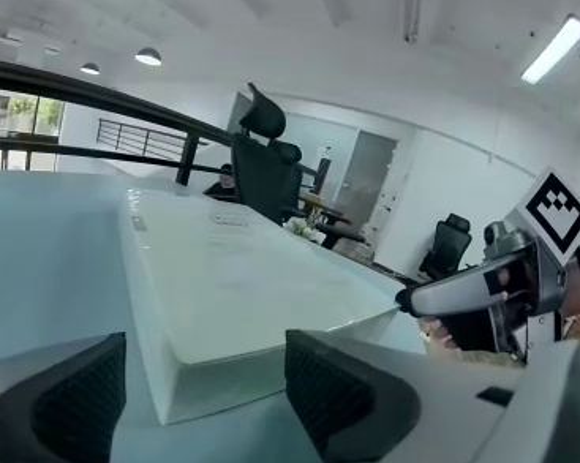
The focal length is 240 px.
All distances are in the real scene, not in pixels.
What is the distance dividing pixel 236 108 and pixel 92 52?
462.9 centimetres

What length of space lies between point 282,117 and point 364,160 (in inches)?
194.70

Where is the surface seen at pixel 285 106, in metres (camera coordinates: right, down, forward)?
(0.016, -3.062, 5.574)

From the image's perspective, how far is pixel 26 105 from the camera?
328.9 centimetres

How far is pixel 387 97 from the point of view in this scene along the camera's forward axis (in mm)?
3486

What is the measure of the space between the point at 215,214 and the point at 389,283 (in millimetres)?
455

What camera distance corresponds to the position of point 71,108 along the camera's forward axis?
15.242 feet

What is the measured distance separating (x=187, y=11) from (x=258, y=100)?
5008 millimetres

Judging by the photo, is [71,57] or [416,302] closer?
[416,302]

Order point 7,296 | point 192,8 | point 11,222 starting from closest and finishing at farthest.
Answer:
point 7,296 < point 11,222 < point 192,8

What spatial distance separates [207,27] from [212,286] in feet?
20.510

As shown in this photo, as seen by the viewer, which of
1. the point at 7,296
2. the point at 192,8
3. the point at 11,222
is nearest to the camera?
the point at 7,296

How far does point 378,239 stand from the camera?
13.967 ft

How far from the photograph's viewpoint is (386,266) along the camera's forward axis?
3.872 metres

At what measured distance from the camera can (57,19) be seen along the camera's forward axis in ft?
8.291

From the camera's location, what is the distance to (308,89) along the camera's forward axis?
151.79 inches

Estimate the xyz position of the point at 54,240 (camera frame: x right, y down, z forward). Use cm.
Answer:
(-27.3, 1.6, 19.2)

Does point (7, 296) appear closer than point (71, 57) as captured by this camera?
Yes

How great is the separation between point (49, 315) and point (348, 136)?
19.970 feet

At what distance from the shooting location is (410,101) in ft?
11.118

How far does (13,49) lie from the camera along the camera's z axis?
6.671ft

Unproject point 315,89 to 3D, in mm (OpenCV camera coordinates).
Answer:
(547, -2390, 3820)

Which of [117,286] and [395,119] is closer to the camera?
[117,286]
